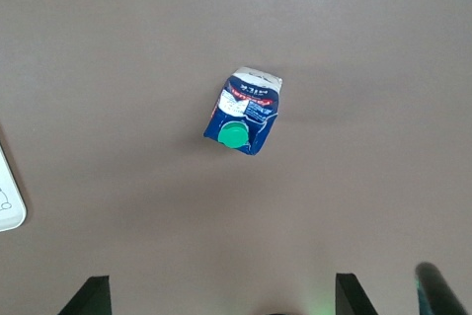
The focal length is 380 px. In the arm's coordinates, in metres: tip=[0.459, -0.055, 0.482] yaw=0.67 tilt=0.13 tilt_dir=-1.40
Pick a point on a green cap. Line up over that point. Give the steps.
Green cap: pixel (233, 132)
Where the gripper would land: (251, 134)
Gap right in the image: about -0.020 m
Gap up in the image: about 0.005 m
Image right, in the arm's axes = (cos(yaw), sin(yaw)) = (cos(0.67), sin(0.67)) = (0.784, 0.621)
Image up, in the arm's axes = (-sin(yaw), cos(yaw)) = (-0.621, 0.784)
Move = gap right * image right + gap up * image up = -0.020 * (0.784, 0.621) + 0.005 * (-0.621, 0.784) = (-0.019, -0.009) m
Goal = tip + move = (0.459, -0.055) + (-0.019, -0.009) = (0.440, -0.064) m
Distance to move = sqrt((-0.019)^2 + (-0.009)^2) = 0.021 m
Lined up before moving (within 0.02 m)? 0.021 >= 0.02, so no
